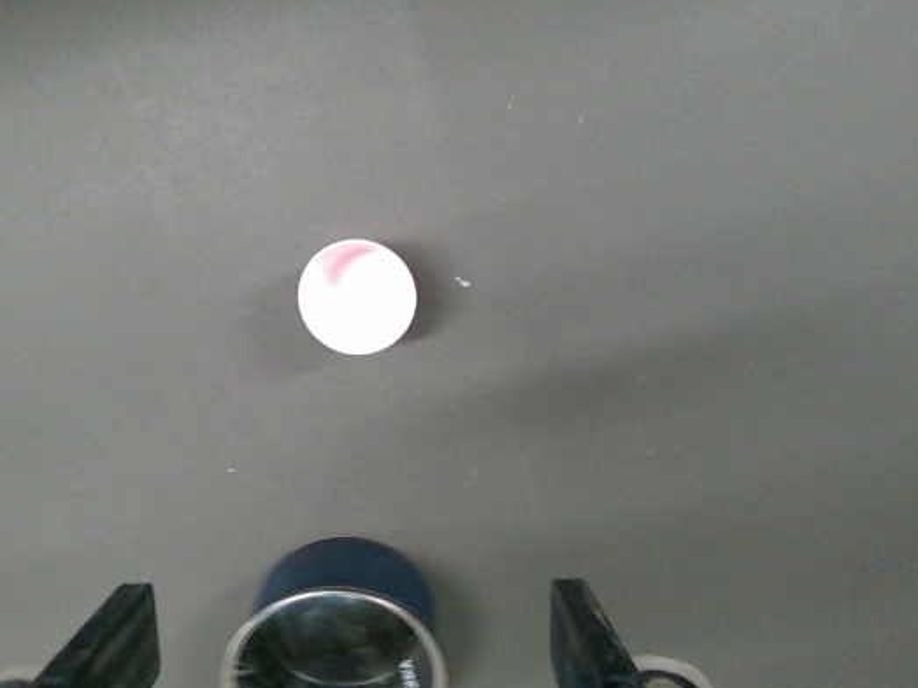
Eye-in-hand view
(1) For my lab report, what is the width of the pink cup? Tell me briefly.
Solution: 7.8 cm wide.
